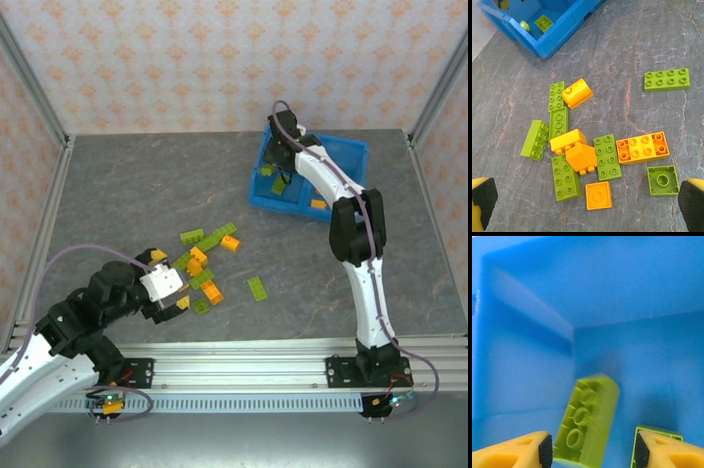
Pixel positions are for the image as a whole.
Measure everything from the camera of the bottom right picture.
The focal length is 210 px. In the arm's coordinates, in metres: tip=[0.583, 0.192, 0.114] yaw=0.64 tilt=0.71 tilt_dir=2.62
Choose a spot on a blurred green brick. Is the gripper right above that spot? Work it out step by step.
Blurred green brick: at (586, 423)
Spot straight below the gripper: (626, 421)
Gap right in the image ≈ -0.019 m
Gap up in the image ≈ 0.003 m
Image right, in the arm's axes = (cos(yaw), sin(yaw)) = (cos(0.64), sin(0.64)) = (0.802, 0.597)
Image up, in the arm's axes = (-sin(yaw), cos(yaw)) = (-0.597, 0.802)
Move = gap right × image right + gap up × image up = -0.019 × (0.802, 0.597) + 0.003 × (-0.597, 0.802) = (-0.017, -0.009) m
Goal = tip + move = (0.583, 0.192) + (-0.017, -0.009) = (0.566, 0.183) m
Distance to move = √((-0.017)² + (-0.009)²) = 0.019 m
Lined up (within 0.02 m)? 0.019 < 0.02, so yes
